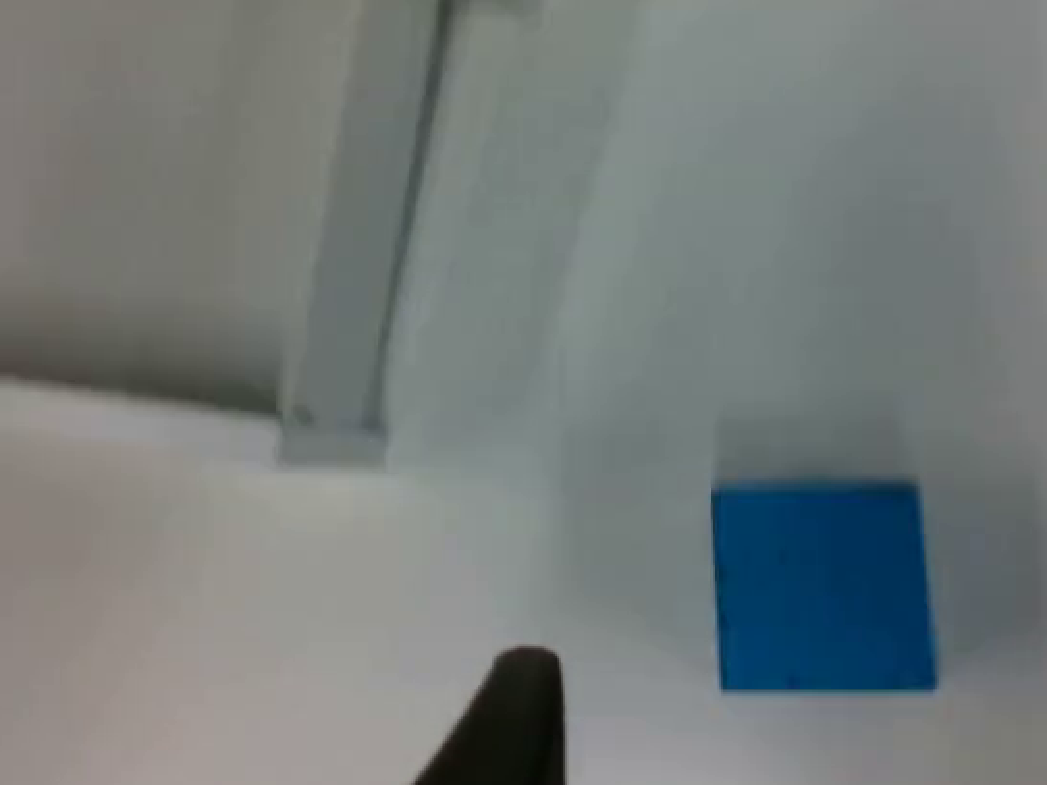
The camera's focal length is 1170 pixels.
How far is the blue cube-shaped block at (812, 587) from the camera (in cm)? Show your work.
Physical size ≈ 4.6 cm
Edge pixels: (717, 590), (925, 584)
Apparent size = √((925 − 717)² + (590 − 584)²) = 208 px
Depth = focal length × physical size / apparent size = 1170 × 4.6 / 208 = 25.9 cm
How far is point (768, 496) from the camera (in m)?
0.274
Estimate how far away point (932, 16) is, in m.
0.349
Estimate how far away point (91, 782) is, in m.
0.318
